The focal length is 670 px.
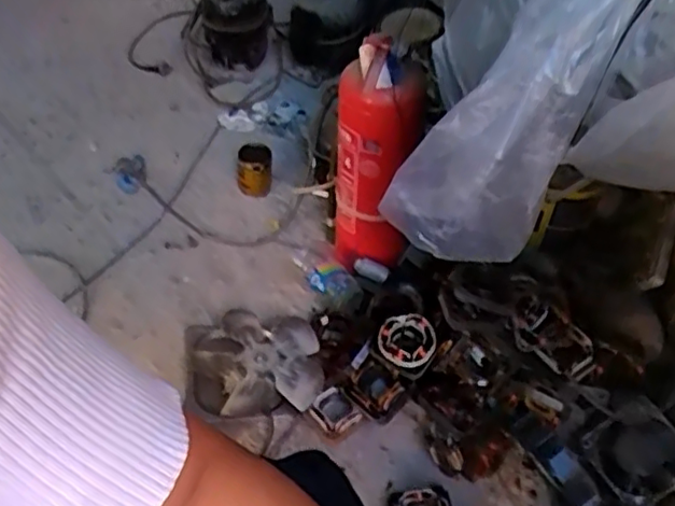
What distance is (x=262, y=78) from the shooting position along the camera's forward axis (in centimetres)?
161.8

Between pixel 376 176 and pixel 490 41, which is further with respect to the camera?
pixel 376 176

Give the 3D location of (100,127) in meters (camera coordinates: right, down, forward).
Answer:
(-0.507, -0.269, 1.437)

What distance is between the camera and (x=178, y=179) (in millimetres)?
1338

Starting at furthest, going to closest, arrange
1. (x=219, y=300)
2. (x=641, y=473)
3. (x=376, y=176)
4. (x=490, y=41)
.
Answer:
(x=219, y=300), (x=376, y=176), (x=641, y=473), (x=490, y=41)

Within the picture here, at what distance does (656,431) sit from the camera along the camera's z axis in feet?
2.786

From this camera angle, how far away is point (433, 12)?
137.8 cm

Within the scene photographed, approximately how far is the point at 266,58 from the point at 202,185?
0.422m

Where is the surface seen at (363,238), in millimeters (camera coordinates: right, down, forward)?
(43, -24, 1099)

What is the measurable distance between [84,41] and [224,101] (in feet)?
1.538

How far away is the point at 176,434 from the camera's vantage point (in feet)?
1.053

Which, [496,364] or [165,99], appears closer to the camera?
[496,364]

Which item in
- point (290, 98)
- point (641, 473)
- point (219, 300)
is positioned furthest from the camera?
point (290, 98)

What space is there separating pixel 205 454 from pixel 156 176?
1053 mm

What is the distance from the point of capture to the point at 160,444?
313 mm

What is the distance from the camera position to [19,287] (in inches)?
10.02

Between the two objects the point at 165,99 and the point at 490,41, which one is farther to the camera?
the point at 165,99

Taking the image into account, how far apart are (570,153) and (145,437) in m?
0.392

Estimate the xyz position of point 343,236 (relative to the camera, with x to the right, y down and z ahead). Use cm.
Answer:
(1.1, -2.8, 113.4)

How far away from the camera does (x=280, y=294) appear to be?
3.708ft

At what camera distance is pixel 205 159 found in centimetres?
138.5

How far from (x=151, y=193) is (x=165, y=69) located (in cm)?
39.5

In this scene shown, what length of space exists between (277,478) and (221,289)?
0.791 metres
